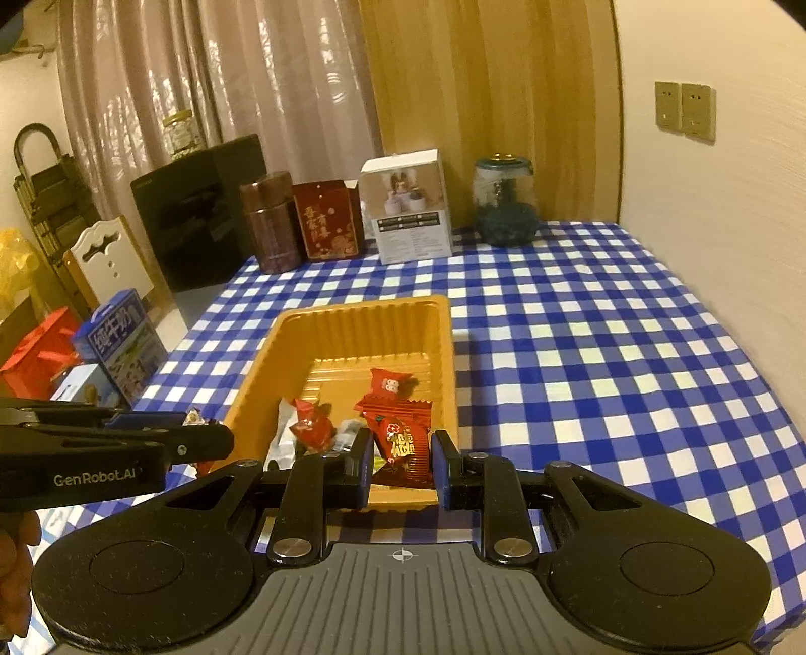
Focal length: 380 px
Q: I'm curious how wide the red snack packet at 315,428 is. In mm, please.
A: 35 millimeters
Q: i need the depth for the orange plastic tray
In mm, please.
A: 479 millimeters
